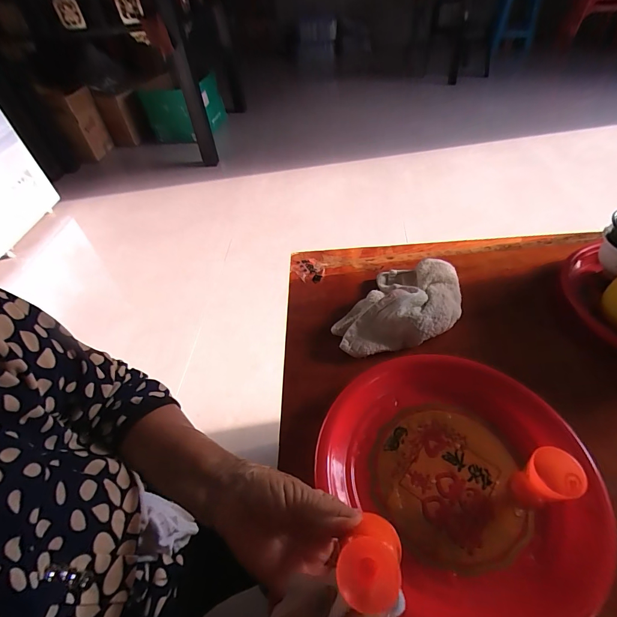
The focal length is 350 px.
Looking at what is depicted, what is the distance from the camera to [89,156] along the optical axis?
7.189ft

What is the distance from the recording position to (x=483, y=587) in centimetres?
29.4

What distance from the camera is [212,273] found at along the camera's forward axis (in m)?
1.453

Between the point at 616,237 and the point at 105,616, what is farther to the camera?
the point at 616,237

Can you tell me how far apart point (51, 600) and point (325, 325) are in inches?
14.81

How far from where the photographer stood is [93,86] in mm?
2097

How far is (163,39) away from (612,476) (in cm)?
208.9

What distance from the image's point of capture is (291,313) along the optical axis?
53.3cm

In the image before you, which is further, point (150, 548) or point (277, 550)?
point (150, 548)

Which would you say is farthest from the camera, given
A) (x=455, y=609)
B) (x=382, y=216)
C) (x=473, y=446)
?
(x=382, y=216)

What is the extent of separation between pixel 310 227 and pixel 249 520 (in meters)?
1.384

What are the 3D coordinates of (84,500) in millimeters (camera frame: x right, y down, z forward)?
(-164, 140, 254)

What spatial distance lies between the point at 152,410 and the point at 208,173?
6.321 ft

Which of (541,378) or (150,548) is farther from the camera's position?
(541,378)

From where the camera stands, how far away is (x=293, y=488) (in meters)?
0.255

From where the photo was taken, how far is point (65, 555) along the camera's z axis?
0.762 ft

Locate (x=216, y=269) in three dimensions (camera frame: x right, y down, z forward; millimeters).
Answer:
(-387, -163, 1459)

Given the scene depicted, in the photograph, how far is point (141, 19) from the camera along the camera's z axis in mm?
1563

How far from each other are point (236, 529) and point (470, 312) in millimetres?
399

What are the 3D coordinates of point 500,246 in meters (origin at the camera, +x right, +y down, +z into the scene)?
(0.326, -0.106, 0.591)

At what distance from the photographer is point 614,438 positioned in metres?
0.370

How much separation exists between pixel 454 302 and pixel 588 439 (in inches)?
8.28

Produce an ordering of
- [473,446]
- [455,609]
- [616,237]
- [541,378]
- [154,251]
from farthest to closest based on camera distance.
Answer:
[154,251] → [616,237] → [541,378] → [473,446] → [455,609]
